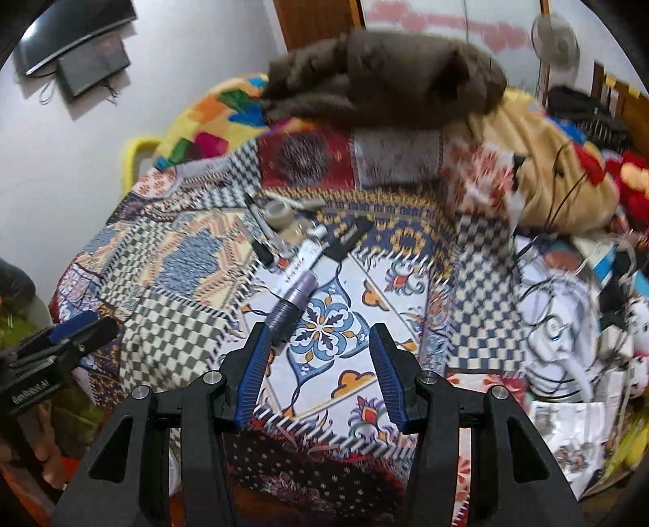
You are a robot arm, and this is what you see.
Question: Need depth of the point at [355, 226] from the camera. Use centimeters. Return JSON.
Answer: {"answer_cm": 31.1}

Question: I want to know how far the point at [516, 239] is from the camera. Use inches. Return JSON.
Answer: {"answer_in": 13.7}

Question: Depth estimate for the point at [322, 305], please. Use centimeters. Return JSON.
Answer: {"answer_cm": 26.1}

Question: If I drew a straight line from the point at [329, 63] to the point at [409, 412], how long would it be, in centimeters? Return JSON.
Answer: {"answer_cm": 48.4}

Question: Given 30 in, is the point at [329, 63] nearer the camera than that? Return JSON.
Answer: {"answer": true}

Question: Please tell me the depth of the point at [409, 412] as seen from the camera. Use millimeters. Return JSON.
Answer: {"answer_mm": 65}

